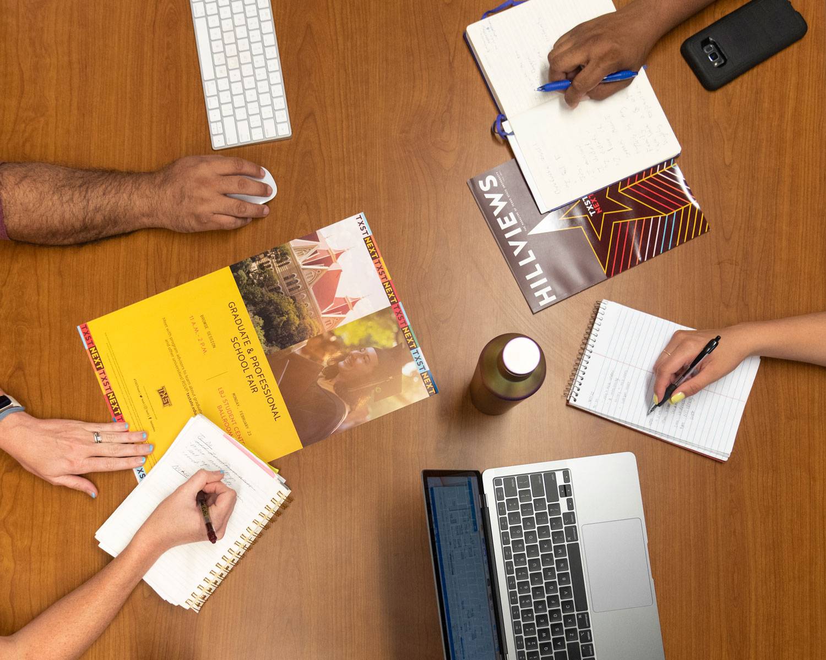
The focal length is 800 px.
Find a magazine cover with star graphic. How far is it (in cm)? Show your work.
Position in the image: (585, 227)
Edges: (494, 237), (702, 214)
Apparent span = √((702 − 494)² + (237 − 214)²) = 209 px
Actual span ≈ 28.9 cm
Distance = focal length × actual span / apparent span = 800 × 28.9 / 209 = 110.6 cm
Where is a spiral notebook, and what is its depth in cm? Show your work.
Position in the image: (204, 555)
Edges: (148, 583), (245, 448)
Apparent span = √((245 − 148)² + (583 − 448)²) = 166 px
Actual span ≈ 22.0 cm
Distance = focal length × actual span / apparent span = 800 × 22.0 / 166 = 106.0 cm
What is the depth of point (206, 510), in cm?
102.7
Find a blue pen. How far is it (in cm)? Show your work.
Position in the image: (606, 79)
Edges: (536, 89), (644, 67)
Apparent span = √((644 − 536)² + (89 − 67)²) = 110 px
Actual span ≈ 15.1 cm
Distance = focal length × actual span / apparent span = 800 × 15.1 / 110 = 109.8 cm
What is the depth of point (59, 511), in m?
1.065
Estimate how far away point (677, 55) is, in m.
1.139
